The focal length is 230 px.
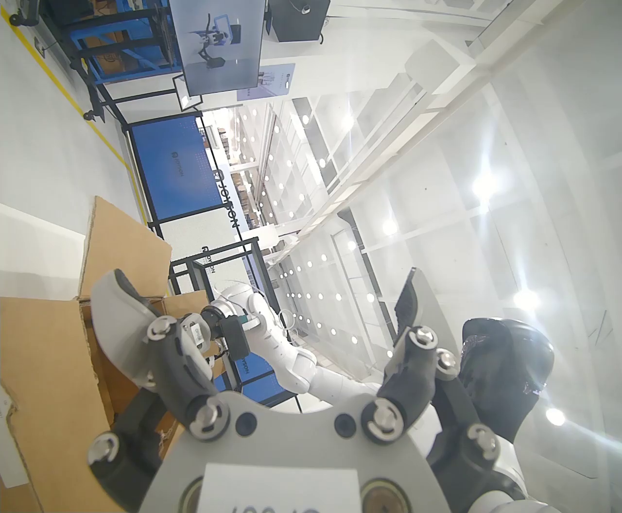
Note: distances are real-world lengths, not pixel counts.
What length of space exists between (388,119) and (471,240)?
118.51 inches

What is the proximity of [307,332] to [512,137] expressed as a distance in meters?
6.66

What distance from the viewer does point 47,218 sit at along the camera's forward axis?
1.24 metres

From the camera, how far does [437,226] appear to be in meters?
4.73

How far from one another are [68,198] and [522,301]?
6131 millimetres

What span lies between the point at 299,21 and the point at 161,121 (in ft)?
7.49

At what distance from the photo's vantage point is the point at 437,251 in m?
4.79

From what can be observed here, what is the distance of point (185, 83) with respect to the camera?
2285 millimetres

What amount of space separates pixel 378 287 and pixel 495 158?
11.700 feet

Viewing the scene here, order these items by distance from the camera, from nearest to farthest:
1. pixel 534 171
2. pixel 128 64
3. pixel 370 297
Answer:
pixel 128 64 < pixel 534 171 < pixel 370 297

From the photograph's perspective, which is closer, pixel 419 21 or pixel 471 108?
pixel 419 21

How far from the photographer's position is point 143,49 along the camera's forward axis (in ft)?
7.08

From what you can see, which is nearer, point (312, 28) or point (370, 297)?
point (312, 28)

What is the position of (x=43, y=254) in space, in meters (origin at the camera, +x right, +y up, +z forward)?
(-0.466, 0.012, 0.395)

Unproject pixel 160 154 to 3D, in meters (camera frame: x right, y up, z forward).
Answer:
(-1.908, 1.483, 3.156)

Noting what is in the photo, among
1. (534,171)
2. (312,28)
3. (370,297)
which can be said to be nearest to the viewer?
(312,28)

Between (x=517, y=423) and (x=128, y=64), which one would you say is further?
(x=128, y=64)

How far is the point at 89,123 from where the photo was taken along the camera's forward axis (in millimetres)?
2068

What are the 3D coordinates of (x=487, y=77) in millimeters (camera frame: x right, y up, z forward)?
(3613, 3473, 4054)

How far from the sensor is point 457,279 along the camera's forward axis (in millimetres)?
4551

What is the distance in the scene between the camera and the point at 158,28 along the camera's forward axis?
5.881ft

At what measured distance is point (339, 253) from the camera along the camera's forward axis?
21.774ft

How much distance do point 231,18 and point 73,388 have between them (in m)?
2.76
